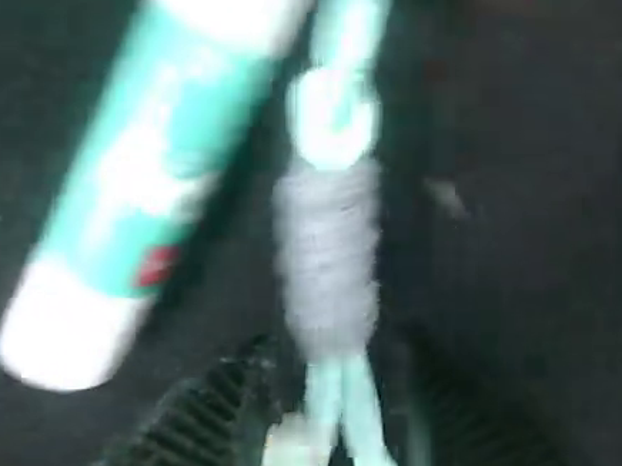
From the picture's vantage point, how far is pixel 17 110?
12.2cm

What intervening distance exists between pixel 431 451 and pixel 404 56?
71mm

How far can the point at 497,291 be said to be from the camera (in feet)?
0.455

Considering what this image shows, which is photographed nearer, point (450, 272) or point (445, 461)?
point (445, 461)

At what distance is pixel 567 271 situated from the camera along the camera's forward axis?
0.452 feet

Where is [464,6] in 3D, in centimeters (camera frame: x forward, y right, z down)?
(11.9, 2.8, -4.2)

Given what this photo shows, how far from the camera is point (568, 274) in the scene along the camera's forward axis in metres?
0.138

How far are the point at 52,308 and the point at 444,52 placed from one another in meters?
0.085

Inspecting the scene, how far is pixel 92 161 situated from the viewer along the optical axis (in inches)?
4.37

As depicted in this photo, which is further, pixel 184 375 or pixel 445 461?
pixel 184 375

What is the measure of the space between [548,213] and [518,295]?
0.064ft

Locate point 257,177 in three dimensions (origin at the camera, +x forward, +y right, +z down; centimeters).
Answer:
(12.8, -1.0, -1.1)

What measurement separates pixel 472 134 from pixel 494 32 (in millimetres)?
19

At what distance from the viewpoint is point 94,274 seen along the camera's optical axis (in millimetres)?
115

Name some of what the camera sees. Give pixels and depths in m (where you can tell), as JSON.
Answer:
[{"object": "teal zip pull cord", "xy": [334, 248]}, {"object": "glue stick", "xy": [141, 156], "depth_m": 0.108}]

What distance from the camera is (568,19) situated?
0.396ft

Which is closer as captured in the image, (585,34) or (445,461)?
(445,461)

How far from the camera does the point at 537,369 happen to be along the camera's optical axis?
0.478 ft
